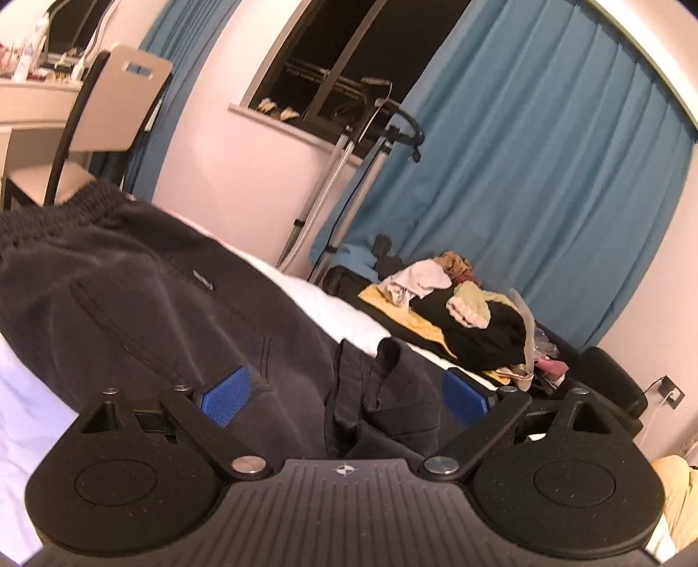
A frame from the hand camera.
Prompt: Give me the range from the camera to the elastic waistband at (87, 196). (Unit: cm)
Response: 24.8

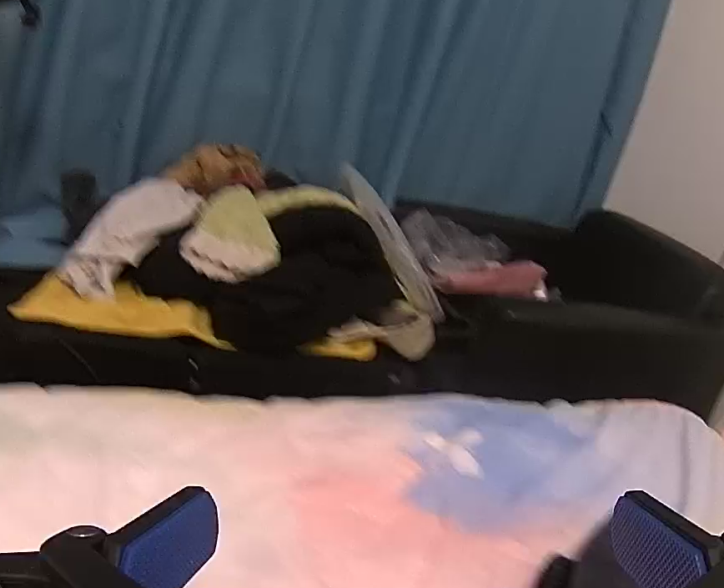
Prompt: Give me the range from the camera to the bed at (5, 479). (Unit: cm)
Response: 39.2

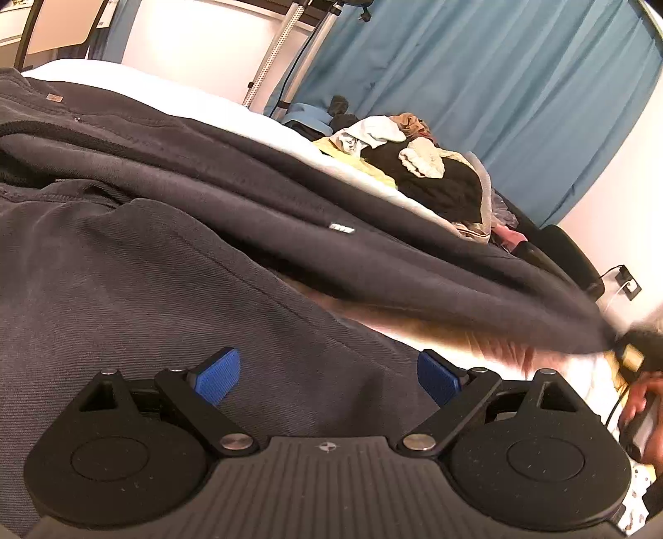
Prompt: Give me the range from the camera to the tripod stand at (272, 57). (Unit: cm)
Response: 90.2

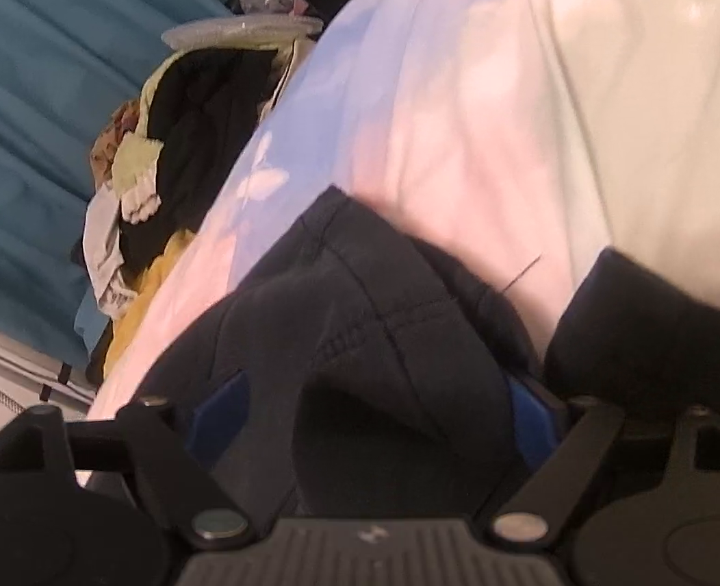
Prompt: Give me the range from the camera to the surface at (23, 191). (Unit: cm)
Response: 113.1

